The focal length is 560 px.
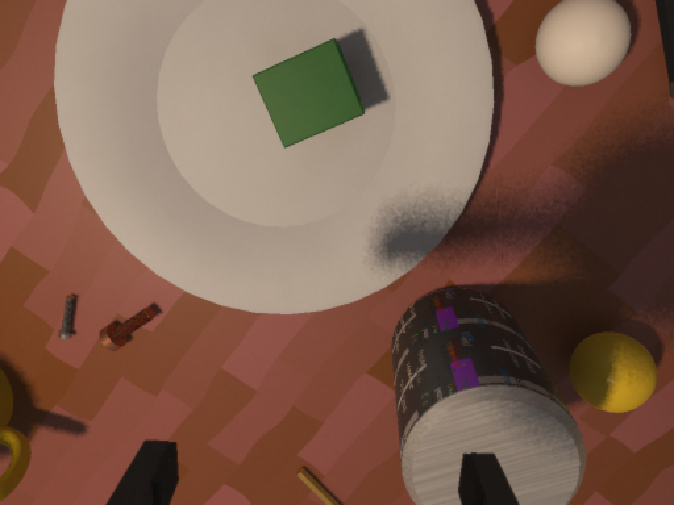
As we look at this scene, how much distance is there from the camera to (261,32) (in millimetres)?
278

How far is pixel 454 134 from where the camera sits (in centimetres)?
27.9

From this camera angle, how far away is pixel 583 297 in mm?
317

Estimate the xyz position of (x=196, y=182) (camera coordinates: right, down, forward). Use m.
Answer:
(-0.075, -0.038, 0.303)

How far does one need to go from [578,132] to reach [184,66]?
20.3cm

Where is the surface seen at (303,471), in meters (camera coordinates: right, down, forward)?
(-0.021, 0.139, 0.358)

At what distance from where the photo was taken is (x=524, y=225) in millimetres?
306

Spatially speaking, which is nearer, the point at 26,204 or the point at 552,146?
the point at 552,146

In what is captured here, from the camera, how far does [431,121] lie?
0.281 metres

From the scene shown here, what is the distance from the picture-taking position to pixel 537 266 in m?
0.312

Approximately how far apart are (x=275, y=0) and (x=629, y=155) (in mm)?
196

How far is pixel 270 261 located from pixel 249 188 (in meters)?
0.041

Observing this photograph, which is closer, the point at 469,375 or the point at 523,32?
the point at 469,375

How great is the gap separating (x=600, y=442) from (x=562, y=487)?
5.55 inches

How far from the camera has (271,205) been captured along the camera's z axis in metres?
0.305

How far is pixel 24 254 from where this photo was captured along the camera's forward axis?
32.6cm

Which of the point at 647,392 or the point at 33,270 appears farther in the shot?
the point at 33,270
